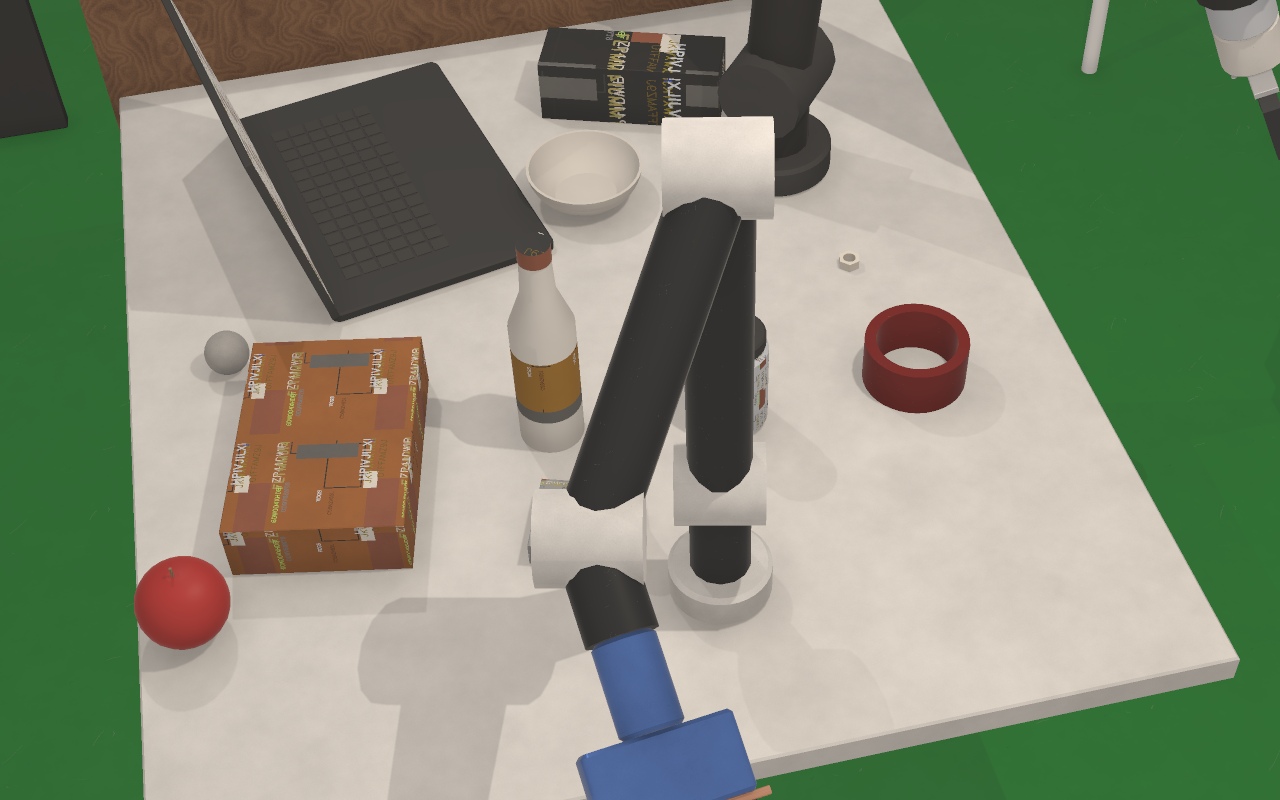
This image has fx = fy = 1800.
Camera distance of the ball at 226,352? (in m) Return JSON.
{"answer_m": 1.72}
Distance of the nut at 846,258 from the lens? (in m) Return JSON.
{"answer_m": 1.82}
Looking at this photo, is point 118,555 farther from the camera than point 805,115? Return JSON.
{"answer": true}
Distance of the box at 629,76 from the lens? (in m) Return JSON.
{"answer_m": 1.94}
